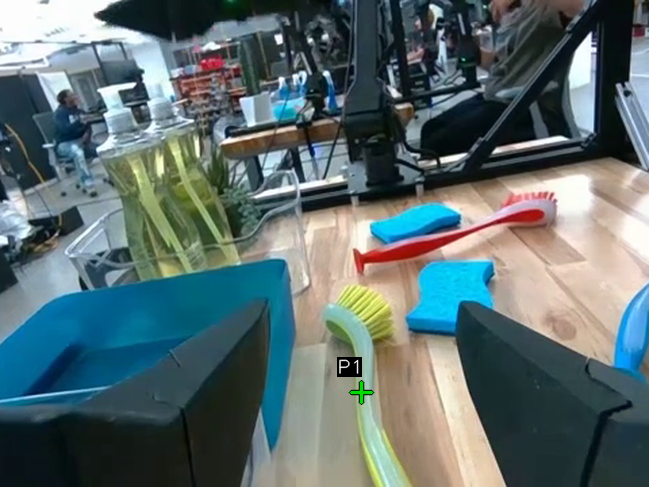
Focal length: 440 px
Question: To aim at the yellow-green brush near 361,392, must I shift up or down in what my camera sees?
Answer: down

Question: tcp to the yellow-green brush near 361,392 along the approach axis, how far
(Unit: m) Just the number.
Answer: 0.172

